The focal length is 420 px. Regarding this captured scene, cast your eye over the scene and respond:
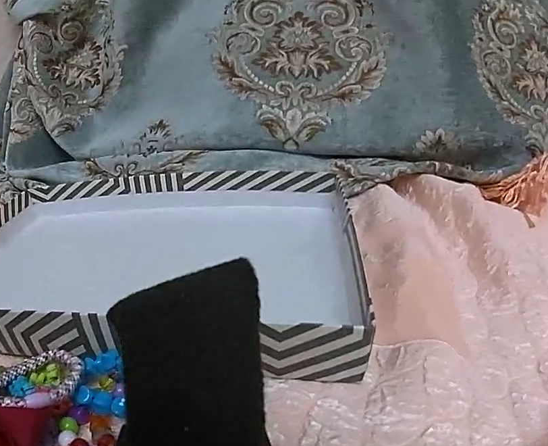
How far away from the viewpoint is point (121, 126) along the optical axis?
0.52 m

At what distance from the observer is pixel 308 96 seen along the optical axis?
1.562ft

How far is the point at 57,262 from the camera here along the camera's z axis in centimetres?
31.5

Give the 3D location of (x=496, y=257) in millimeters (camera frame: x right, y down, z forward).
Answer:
(170, 15, 283)

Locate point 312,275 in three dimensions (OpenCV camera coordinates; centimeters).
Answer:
(2.7, 3.6, 28.8)

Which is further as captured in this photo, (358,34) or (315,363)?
(358,34)

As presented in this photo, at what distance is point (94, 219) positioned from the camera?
0.39m

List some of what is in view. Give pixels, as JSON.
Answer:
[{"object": "bead bracelets", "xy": [98, 399]}]

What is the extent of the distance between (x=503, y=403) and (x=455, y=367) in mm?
34

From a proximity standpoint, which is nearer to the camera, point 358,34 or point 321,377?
point 321,377

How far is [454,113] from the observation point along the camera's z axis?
17.17 inches

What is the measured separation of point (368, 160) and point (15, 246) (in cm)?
38.4

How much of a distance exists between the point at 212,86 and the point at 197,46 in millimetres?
61

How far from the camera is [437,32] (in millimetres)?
421

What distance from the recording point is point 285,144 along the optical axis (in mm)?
473

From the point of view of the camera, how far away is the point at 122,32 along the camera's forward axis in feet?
1.57

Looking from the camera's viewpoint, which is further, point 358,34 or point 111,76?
point 111,76

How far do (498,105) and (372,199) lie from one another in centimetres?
22.7
